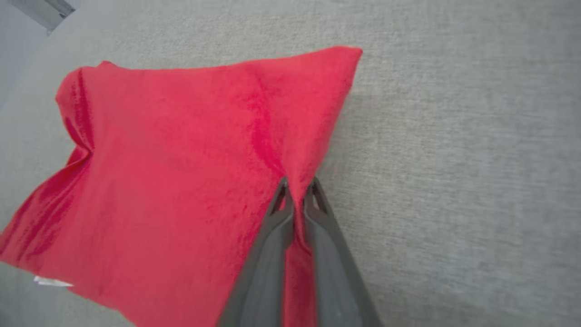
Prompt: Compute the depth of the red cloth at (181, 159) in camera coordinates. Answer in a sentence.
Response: The red cloth at (181, 159) is at a depth of 13.6 centimeters.

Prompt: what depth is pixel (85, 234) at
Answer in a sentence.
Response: The depth of pixel (85, 234) is 14.4 centimeters.

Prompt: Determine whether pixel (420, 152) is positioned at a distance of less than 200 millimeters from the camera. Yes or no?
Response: yes

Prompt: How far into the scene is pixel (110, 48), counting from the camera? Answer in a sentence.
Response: The range from the camera to pixel (110, 48) is 23.0 centimeters.

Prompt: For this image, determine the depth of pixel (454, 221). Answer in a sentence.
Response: Seen from the camera, pixel (454, 221) lies at a depth of 9.6 centimeters.

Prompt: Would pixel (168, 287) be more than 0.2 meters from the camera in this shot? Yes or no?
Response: no

